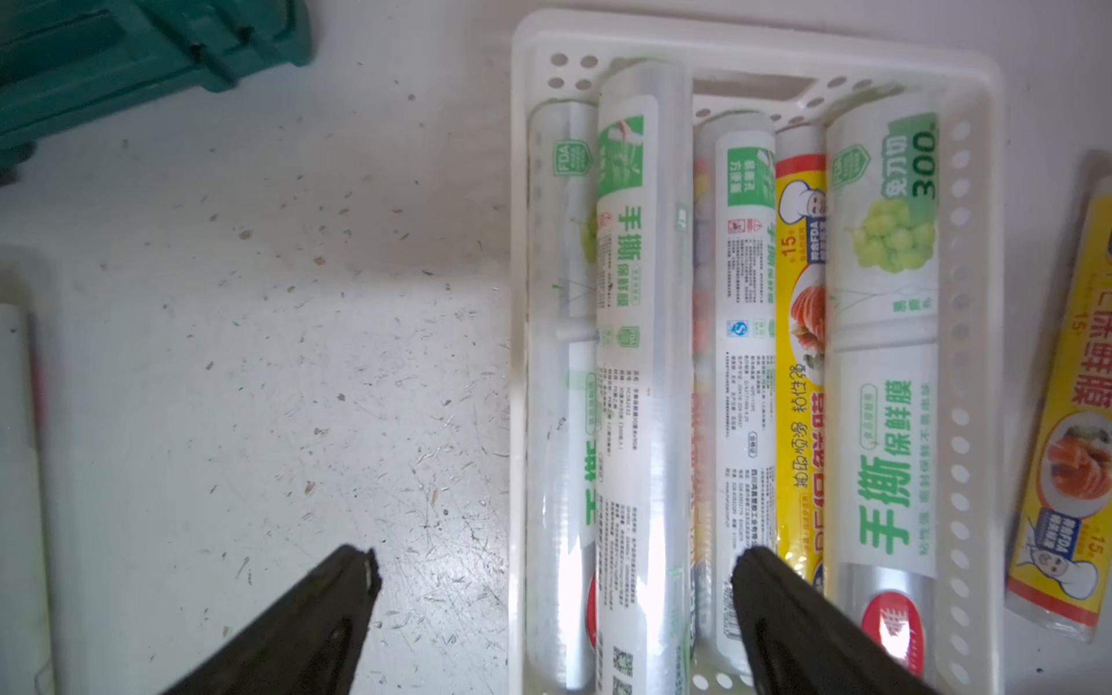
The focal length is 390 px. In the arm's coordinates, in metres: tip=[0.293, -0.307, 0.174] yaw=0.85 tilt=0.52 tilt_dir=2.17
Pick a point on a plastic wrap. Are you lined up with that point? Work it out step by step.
Plastic wrap: pixel (885, 302)
Spot straight below the gripper: (528, 466)
Error right in the image ≈ 0.177 m
Error up in the image ≈ 0.074 m
Image right, in the arm's axes = (cos(yaw), sin(yaw)) = (cos(0.85), sin(0.85)) = (0.660, 0.751)
Image up, in the arm's axes = (-sin(yaw), cos(yaw)) = (-0.751, 0.660)
Move = error right · image right + error up · image up = 0.177 · (0.660, 0.751) + 0.074 · (-0.751, 0.660) = (0.061, 0.182) m
New position = tip + move = (0.293, -0.307) + (0.061, 0.182) = (0.354, -0.125) m
Length of the move = √(0.061² + 0.182²) = 0.192 m
Lined up (within 0.02 m)? 0.192 ≥ 0.02, so no
